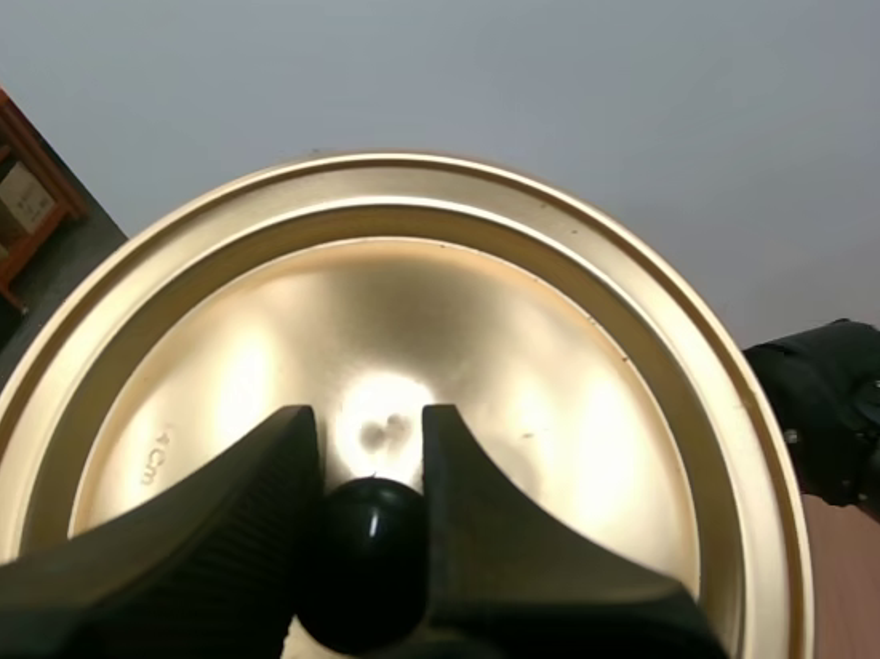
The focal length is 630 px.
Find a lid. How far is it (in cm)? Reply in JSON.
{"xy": [359, 287], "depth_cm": 15.2}
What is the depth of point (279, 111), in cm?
44.0
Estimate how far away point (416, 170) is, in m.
0.149
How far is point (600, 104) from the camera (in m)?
0.398
